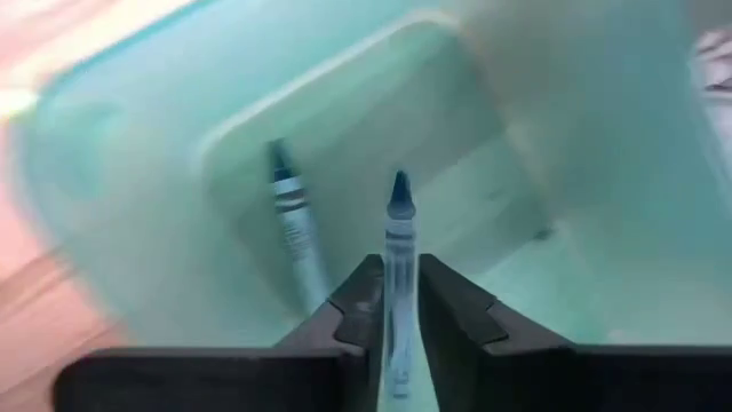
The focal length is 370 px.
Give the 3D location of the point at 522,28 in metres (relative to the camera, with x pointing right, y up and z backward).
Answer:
(0.059, 0.070, -0.142)

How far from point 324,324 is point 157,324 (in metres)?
0.098

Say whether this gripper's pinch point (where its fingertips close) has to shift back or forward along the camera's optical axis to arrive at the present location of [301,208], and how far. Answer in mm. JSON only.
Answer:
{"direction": "forward", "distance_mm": 25}

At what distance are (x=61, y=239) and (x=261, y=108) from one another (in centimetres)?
8.1

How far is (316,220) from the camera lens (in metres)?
0.137

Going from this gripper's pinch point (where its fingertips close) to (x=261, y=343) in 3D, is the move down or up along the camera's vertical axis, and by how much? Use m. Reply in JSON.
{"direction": "down", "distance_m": 0.032}

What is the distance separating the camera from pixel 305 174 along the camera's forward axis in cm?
13.5

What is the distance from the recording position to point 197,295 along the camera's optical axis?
0.134 metres

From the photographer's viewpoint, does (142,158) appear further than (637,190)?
No

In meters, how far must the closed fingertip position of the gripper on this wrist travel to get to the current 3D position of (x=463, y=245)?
0.049

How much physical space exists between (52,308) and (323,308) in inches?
4.53

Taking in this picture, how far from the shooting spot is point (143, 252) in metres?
0.129

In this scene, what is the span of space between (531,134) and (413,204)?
0.056 meters

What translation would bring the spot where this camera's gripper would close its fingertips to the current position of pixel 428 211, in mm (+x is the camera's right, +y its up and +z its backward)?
(13, 18, -35)

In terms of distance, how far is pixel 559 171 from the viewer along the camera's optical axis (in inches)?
5.97

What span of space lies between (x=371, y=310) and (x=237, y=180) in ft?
0.269

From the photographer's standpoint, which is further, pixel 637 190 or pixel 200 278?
pixel 637 190

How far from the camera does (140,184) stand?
4.97 inches

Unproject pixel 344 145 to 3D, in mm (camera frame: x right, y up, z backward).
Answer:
(-9, 23, -136)

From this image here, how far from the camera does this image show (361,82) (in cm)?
13.5

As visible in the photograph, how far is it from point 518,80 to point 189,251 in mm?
139

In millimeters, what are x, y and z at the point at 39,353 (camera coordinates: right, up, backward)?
(-114, -50, -128)

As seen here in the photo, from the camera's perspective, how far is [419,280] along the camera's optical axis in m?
0.096

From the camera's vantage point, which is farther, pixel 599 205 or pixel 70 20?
pixel 599 205

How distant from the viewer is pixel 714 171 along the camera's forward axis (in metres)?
0.163
